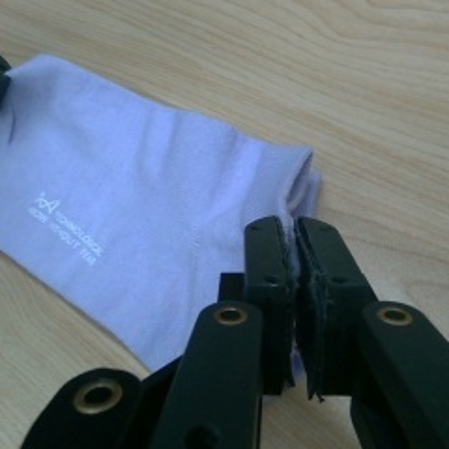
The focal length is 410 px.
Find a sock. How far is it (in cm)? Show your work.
Location: (113, 188)
Endpoints: (42, 279), (176, 108)
Size in the image = √((176 - 42)² + (279 - 108)²) = 217 px
True size ≈ 8.4 cm
Depth = focal length · true size / size in the image = 410 · 8.4 / 217 = 15.9 cm
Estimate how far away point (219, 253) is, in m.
0.125
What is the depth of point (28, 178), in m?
0.168
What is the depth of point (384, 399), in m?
0.062
